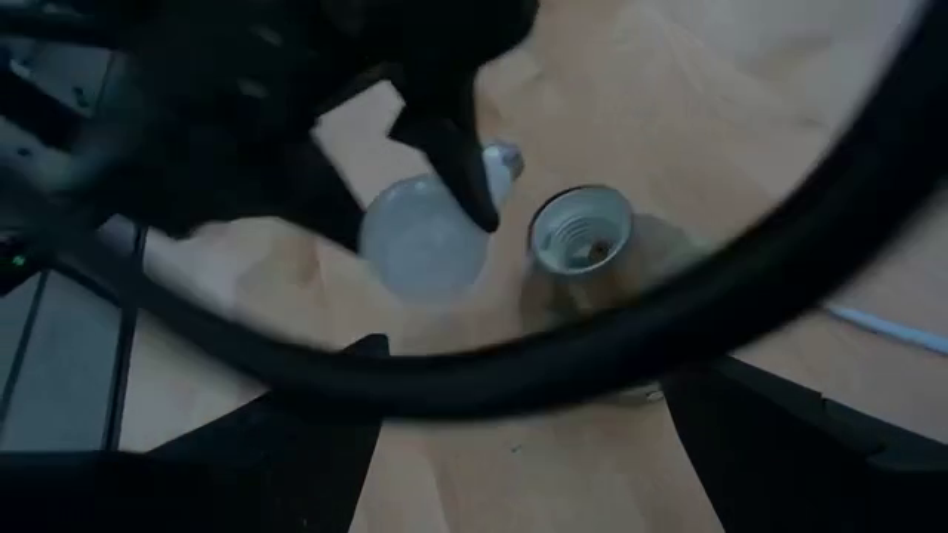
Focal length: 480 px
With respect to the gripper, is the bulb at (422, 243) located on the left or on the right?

left

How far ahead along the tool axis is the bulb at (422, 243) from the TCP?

11.5 centimeters

